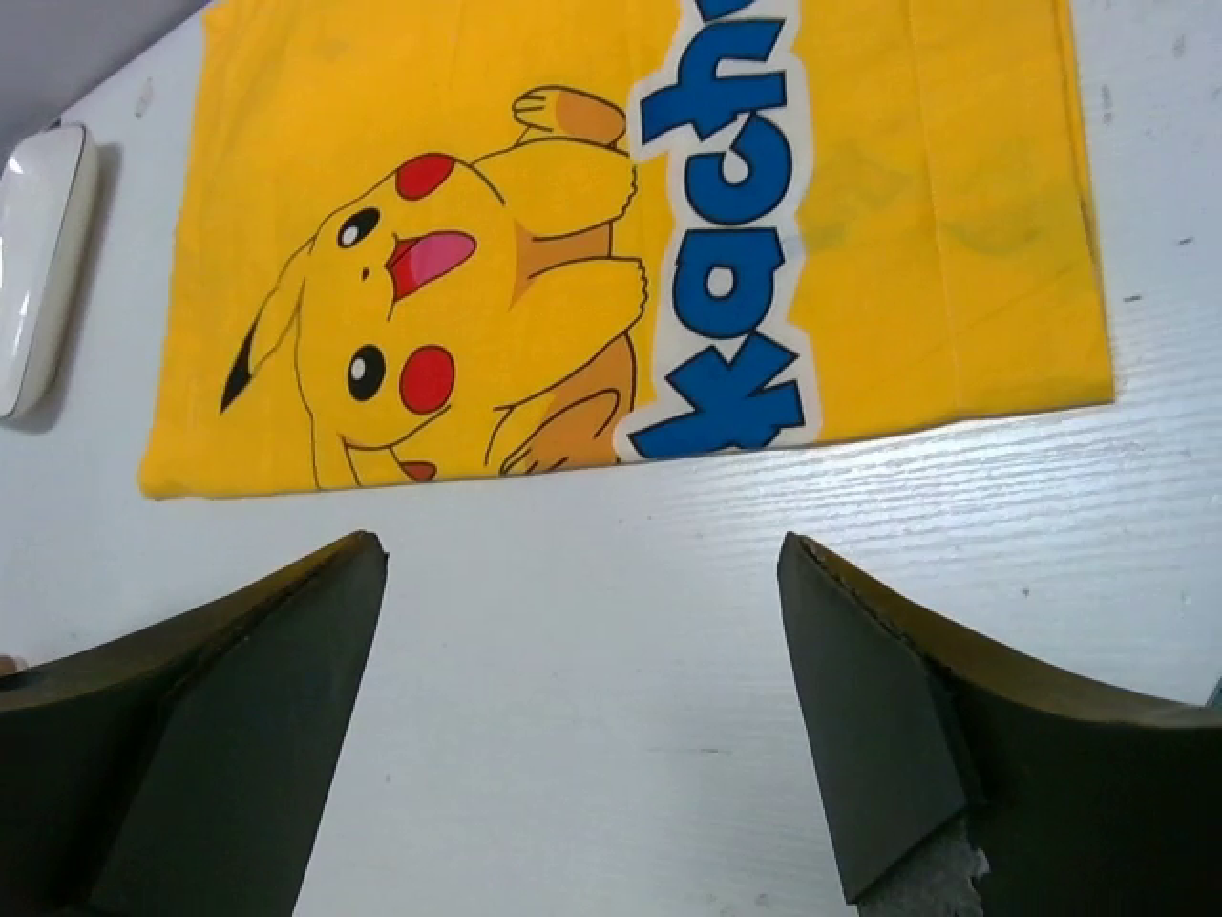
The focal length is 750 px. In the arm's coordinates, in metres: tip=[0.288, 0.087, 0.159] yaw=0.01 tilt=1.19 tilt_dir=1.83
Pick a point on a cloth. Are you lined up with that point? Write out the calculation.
Cloth: pixel (499, 237)
Going straight down, the gripper lands at: (806, 596)
Gap right in the image ≈ -0.143 m
Gap up in the image ≈ 0.181 m
Image right, in the arm's axes = (cos(yaw), sin(yaw)) = (cos(0.01), sin(0.01)) = (1.000, 0.010)
Image up, in the arm's axes = (-sin(yaw), cos(yaw)) = (-0.010, 1.000)
Move = gap right * image right + gap up * image up = -0.143 * (1.000, 0.010) + 0.181 * (-0.010, 1.000) = (-0.145, 0.180) m
Goal = tip + move = (0.288, 0.087) + (-0.145, 0.180) = (0.143, 0.267) m
Length of the move = sqrt((-0.145)^2 + 0.180^2) = 0.231 m
Lined up (within 0.02 m)? 0.231 >= 0.02, so no
